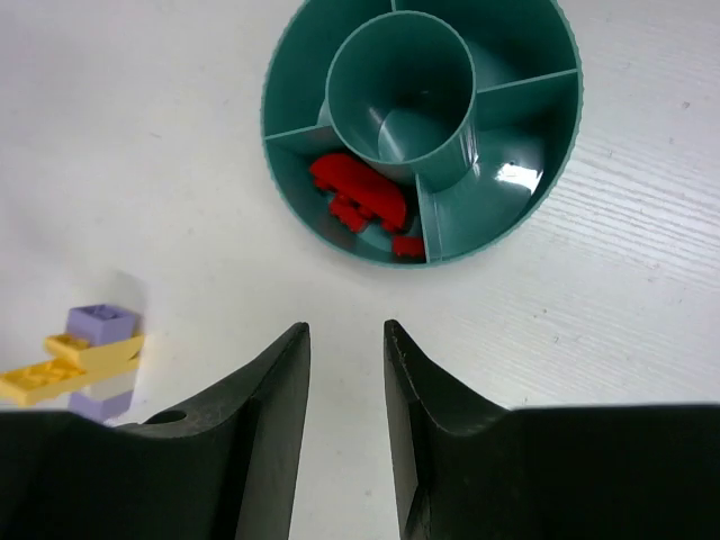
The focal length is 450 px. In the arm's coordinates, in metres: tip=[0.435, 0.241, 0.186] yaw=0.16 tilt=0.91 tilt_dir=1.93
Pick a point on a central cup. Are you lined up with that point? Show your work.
Central cup: at (401, 78)
Where the gripper would land, going straight down: (413, 303)
Error right in the picture: about 0.004 m
Error up in the picture: about 0.126 m
Picture right, in the arm's axes = (cos(yaw), sin(yaw)) = (cos(0.16), sin(0.16)) = (0.987, 0.159)
Picture up, in the arm's axes = (-sin(yaw), cos(yaw)) = (-0.159, 0.987)
Move = error right * picture right + error up * picture up = 0.004 * (0.987, 0.159) + 0.126 * (-0.159, 0.987) = (-0.016, 0.125) m
Target = tip + move = (0.435, 0.241) + (-0.016, 0.125) = (0.419, 0.366) m
Length of the move = sqrt((-0.016)^2 + 0.125^2) = 0.126 m
Lined up (within 0.02 m)? 0.126 >= 0.02, so no
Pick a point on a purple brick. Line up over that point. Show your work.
Purple brick: at (104, 323)
Where the gripper would land, going straight down: (413, 303)
Error right in the picture: about -0.215 m
Error up in the picture: about -0.013 m
Picture right, in the arm's axes = (cos(yaw), sin(yaw)) = (cos(0.16), sin(0.16)) = (0.987, 0.159)
Picture up, in the arm's axes = (-sin(yaw), cos(yaw)) = (-0.159, 0.987)
Move = error right * picture right + error up * picture up = -0.215 * (0.987, 0.159) + (-0.013) * (-0.159, 0.987) = (-0.210, -0.047) m
Target = tip + move = (0.435, 0.241) + (-0.210, -0.047) = (0.225, 0.194) m
Length of the move = sqrt((-0.210)^2 + (-0.047)^2) = 0.215 m
Already lined up (within 0.02 m)? 0.215 >= 0.02, so no
